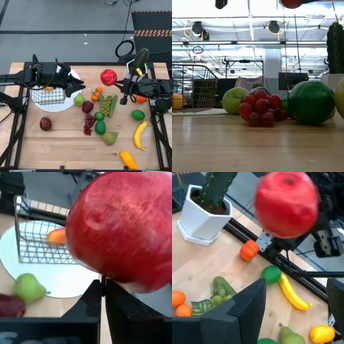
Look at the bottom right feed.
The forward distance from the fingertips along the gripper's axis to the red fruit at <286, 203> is 7 cm.
